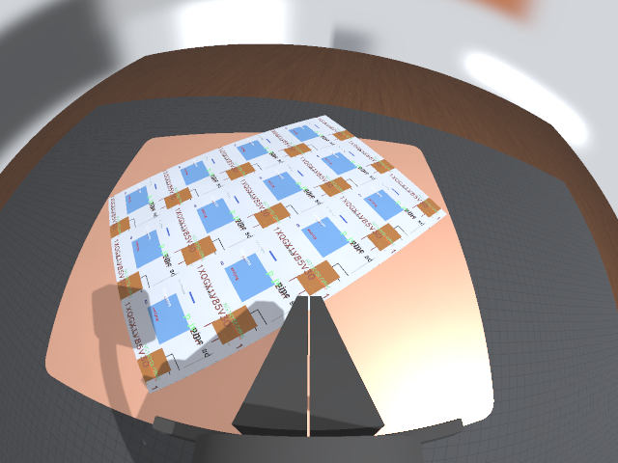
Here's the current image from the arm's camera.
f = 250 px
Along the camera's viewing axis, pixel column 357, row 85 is two hundred forty-one centimetres out.
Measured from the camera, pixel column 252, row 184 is twenty-three centimetres away.
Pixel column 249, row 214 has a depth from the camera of twenty-one centimetres.
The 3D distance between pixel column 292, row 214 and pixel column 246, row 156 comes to ten centimetres.
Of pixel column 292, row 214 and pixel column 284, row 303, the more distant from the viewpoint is pixel column 292, row 214.
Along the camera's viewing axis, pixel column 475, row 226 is twenty-two centimetres out.
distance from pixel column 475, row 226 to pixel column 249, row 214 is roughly twenty-three centimetres
